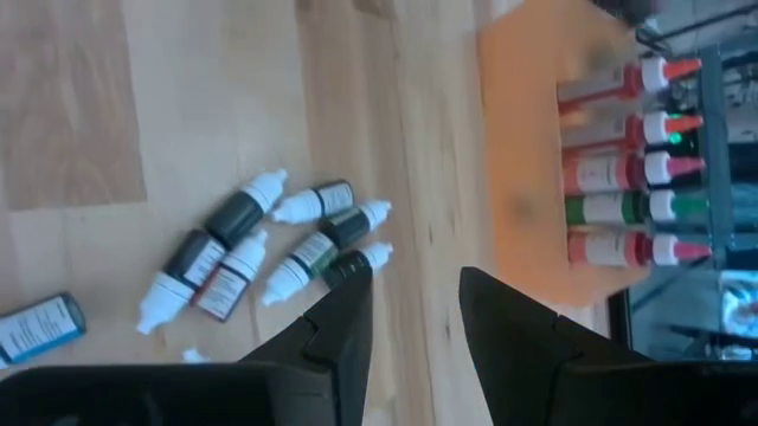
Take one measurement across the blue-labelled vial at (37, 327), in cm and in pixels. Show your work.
Physical size ≈ 1.8 cm
Edge pixels: (29, 305), (47, 350)
Apparent size = √((47 - 29)² + (350 - 305)²) = 48 px
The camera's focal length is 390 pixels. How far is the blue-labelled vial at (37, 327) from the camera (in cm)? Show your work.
Distance from the camera = focal length · physical size / apparent size = 390 · 1.8 / 48 = 14.6 cm
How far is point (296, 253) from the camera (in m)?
0.207
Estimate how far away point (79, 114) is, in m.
0.161
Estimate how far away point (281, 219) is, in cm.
20.4
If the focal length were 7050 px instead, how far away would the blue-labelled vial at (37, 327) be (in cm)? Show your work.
Distance from the camera = focal length · physical size / apparent size = 7050 · 1.8 / 48 = 264.4 cm
